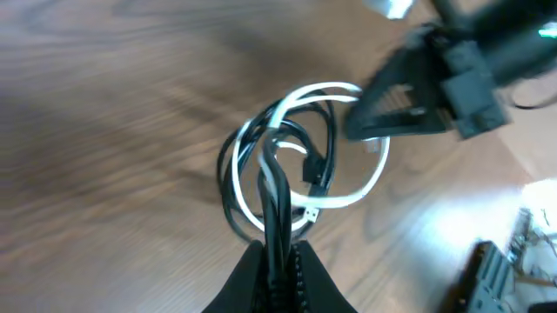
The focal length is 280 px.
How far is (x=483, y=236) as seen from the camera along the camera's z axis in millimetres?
550

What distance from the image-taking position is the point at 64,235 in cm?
26.1

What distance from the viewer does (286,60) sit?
489 millimetres

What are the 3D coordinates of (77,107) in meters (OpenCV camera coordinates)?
(-0.224, -0.055, 0.309)

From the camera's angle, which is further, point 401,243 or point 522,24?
point 401,243

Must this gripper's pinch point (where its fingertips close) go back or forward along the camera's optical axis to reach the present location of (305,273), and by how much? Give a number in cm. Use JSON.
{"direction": "back", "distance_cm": 2.3}

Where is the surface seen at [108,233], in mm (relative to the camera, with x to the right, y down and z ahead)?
(-170, 76, 277)

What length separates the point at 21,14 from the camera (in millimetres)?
320

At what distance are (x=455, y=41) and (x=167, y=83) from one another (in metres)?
0.324

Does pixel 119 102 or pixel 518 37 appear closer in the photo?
pixel 518 37

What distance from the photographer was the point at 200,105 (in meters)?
0.379

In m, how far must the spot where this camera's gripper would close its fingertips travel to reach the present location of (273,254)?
0.006

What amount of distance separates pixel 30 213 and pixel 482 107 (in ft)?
1.218

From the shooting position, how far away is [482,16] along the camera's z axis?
183mm

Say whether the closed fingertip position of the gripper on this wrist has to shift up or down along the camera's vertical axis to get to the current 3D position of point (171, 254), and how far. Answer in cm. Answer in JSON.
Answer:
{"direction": "down", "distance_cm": 6.8}

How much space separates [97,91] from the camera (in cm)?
32.5

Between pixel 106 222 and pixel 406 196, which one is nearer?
pixel 106 222

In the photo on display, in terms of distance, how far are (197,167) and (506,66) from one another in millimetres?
304

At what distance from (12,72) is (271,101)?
30.4cm

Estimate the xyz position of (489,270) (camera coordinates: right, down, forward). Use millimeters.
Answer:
(360, 197, 483)

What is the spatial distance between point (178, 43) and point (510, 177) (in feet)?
2.625

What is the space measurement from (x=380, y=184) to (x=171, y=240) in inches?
13.32

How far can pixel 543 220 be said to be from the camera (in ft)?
7.527

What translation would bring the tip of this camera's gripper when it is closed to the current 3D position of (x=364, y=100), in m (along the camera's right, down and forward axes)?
(0.067, -0.078, 0.128)

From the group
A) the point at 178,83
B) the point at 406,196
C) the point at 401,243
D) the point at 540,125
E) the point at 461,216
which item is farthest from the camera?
the point at 540,125

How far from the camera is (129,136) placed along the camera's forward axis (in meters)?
0.322

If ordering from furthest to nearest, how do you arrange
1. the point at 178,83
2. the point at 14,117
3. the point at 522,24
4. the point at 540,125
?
the point at 540,125, the point at 178,83, the point at 14,117, the point at 522,24
